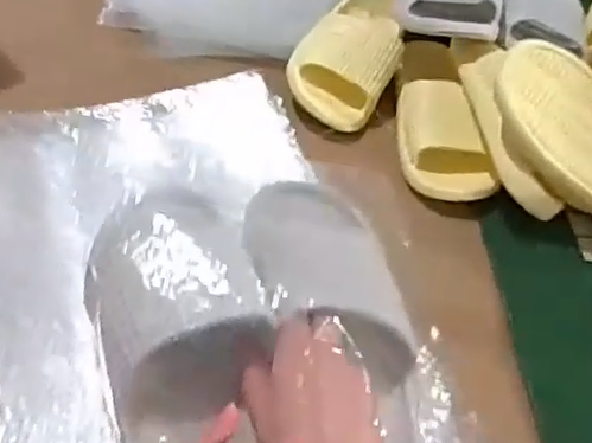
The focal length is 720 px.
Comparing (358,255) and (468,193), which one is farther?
(468,193)

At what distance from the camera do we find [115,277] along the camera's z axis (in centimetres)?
45.1

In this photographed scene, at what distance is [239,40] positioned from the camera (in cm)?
84.5

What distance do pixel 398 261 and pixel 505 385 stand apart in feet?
0.415

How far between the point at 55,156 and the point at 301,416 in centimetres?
34.6

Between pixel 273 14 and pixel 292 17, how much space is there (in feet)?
0.077

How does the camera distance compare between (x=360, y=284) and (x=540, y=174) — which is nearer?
(x=360, y=284)

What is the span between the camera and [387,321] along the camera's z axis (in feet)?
1.595

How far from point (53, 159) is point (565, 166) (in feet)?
1.492

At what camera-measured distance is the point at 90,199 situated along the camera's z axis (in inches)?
23.68

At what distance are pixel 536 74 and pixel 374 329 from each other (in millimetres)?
319

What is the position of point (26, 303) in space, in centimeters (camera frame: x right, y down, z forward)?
(-20.2, 6.2, 52.9)

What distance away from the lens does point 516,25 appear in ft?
2.687

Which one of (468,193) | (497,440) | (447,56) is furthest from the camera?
(447,56)

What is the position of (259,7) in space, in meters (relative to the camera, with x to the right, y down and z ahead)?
(-0.045, -0.265, 0.868)

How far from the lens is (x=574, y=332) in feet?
2.177

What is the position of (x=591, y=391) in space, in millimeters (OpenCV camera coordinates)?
(244, 139, 650)

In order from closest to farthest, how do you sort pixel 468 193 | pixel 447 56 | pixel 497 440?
pixel 497 440 < pixel 468 193 < pixel 447 56

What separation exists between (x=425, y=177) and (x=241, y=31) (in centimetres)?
29.2

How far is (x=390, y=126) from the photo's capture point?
80.4 centimetres

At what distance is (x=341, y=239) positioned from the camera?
52.0 centimetres

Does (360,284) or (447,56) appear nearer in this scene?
(360,284)

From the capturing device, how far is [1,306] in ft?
1.717
